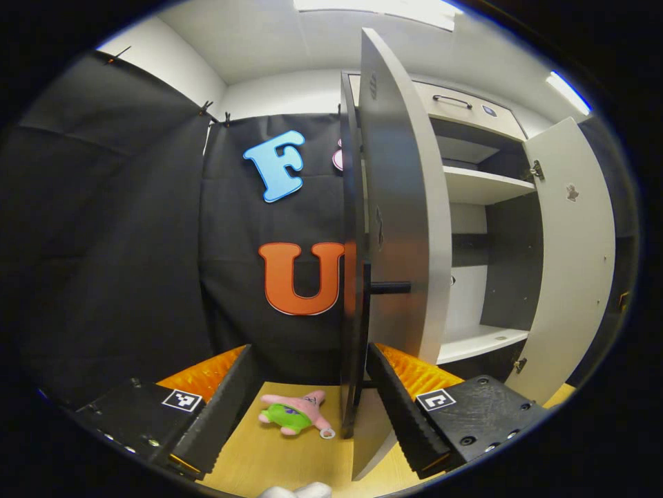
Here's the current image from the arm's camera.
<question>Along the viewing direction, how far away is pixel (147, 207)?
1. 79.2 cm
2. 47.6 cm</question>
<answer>2</answer>
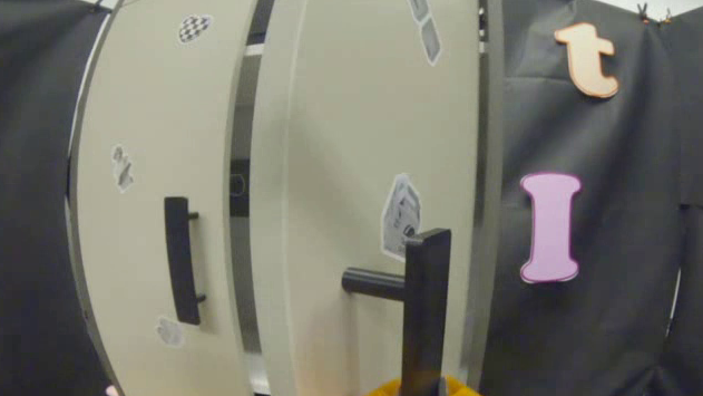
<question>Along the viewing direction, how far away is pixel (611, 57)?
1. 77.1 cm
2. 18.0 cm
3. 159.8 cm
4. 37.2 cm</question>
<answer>1</answer>
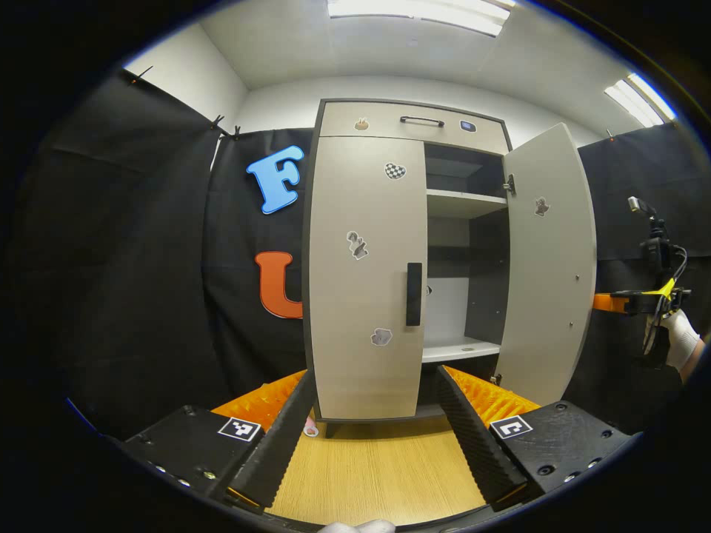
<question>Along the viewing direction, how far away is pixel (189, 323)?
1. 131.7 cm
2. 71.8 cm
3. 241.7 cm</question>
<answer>2</answer>
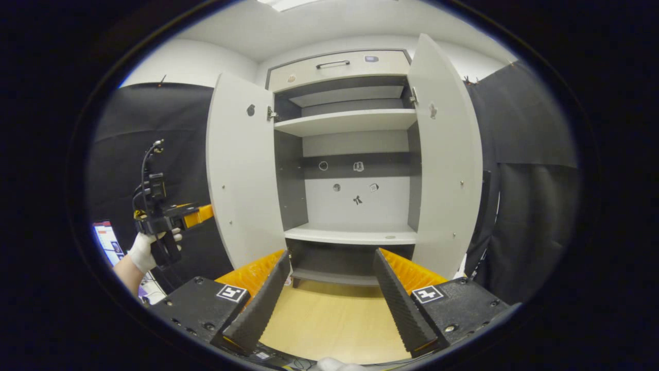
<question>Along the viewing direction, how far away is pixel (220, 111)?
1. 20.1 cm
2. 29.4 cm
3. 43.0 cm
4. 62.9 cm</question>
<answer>2</answer>
